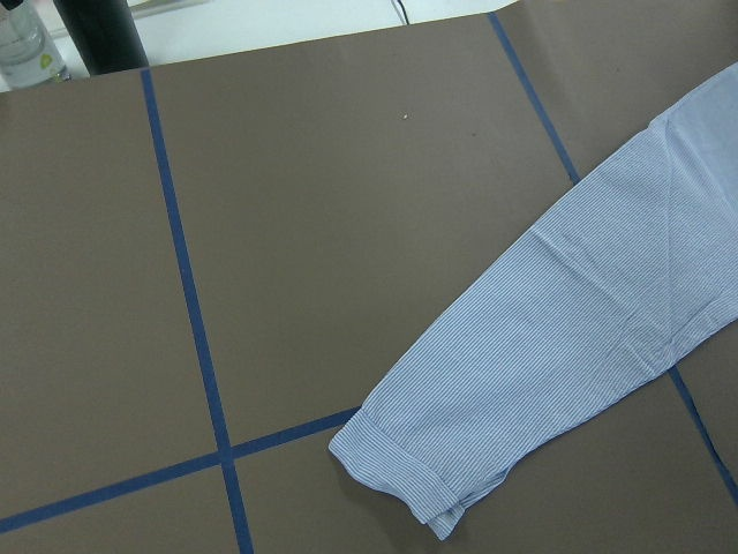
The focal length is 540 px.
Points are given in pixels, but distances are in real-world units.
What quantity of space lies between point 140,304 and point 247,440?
0.15 m

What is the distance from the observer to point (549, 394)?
0.47 metres

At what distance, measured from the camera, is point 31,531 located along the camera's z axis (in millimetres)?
392

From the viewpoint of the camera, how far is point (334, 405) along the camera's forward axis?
0.45 metres

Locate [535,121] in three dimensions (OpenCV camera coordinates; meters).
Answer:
(0.181, -0.173, 0.585)

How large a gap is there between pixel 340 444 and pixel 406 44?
441mm

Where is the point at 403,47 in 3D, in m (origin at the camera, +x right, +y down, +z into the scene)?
(0.038, -0.262, 0.605)

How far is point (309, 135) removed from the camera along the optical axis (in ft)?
1.79

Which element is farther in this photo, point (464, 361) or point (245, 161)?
point (245, 161)

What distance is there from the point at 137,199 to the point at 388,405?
298 mm

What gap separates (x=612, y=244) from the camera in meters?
0.54

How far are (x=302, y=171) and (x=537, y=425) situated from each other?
321 millimetres

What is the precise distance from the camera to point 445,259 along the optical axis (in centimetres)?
51.1

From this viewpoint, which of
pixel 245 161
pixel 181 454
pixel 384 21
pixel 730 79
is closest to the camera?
pixel 181 454

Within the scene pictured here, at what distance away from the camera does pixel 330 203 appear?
0.52 meters

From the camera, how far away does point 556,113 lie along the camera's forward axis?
1.943 ft

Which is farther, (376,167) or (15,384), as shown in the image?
(376,167)

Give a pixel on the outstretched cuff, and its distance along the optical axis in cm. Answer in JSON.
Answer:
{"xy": [405, 485], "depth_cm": 42.1}
